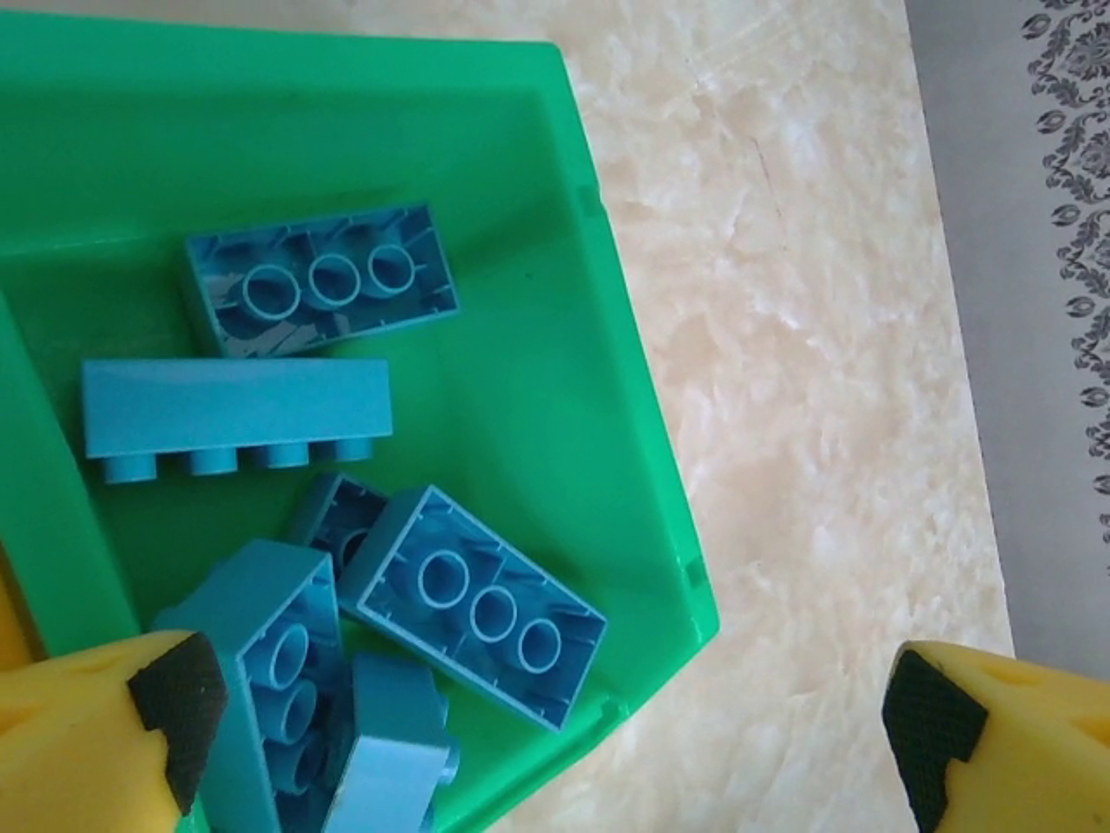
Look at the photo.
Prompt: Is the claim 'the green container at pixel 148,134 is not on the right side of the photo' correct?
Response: Yes.

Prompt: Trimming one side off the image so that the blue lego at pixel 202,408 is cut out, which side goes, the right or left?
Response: Left.

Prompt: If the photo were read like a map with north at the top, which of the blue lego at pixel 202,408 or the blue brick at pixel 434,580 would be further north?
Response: The blue lego.

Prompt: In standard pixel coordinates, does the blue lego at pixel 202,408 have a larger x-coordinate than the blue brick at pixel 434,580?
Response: No.

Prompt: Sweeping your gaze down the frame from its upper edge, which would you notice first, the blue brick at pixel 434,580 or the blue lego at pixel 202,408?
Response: The blue lego.

